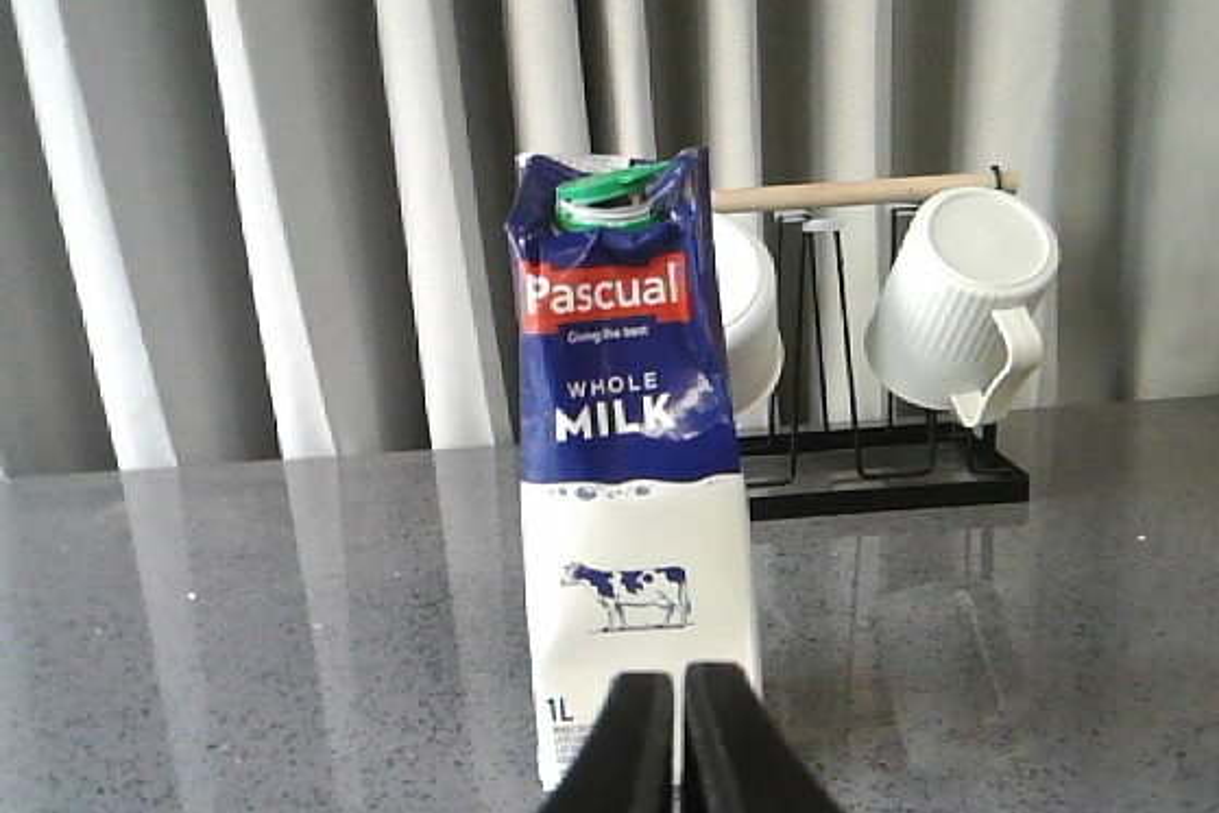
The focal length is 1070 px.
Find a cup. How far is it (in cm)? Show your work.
Pixel: (951, 343)
Endpoints: (925, 406), (1016, 198)
Apparent size = √((1016 − 925)² + (406 − 198)²) = 227 px
Actual size ≈ 11.7 cm
Distance from the camera = focal length × actual size / apparent size = 1070 × 11.7 / 227 = 55.1 cm
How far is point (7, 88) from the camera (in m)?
0.726
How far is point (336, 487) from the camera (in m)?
0.718
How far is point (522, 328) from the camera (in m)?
0.306
